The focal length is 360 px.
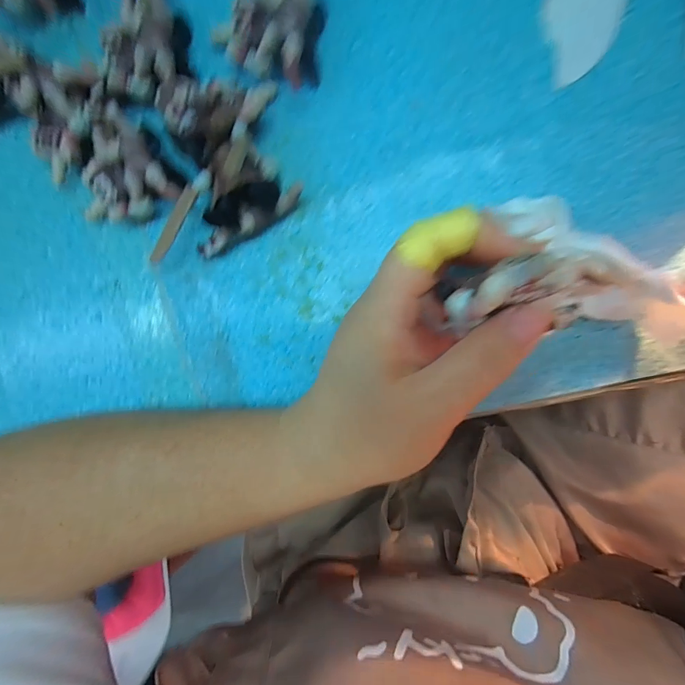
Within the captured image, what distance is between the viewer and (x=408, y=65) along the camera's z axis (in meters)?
0.187

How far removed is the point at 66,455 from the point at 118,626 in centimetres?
52.8

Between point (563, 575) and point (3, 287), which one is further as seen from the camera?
point (563, 575)

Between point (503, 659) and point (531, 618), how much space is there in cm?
2.6

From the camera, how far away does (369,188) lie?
19.4cm

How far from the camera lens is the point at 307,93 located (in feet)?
0.635

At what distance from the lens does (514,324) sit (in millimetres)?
130

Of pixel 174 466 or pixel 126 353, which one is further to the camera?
pixel 126 353

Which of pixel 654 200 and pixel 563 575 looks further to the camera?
pixel 563 575

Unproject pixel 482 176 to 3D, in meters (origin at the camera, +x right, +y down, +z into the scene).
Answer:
(0.073, -0.087, 0.187)

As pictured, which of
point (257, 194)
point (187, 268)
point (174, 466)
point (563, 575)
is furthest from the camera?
point (563, 575)

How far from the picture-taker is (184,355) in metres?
0.212

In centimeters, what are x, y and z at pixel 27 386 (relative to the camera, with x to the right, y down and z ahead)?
(-19.7, 2.8, 22.3)

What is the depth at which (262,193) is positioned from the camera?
0.588ft

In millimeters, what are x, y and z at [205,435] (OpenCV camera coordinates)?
(-61, 41, 160)

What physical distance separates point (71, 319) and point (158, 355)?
5.9 cm

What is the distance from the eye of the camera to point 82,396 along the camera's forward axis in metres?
0.221

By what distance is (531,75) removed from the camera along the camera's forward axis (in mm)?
181

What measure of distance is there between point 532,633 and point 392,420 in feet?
0.533

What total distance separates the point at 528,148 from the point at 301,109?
121 mm

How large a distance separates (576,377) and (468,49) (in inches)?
7.02

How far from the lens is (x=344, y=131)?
19.3 centimetres

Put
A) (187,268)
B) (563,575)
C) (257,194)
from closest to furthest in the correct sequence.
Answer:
(257,194) < (187,268) < (563,575)
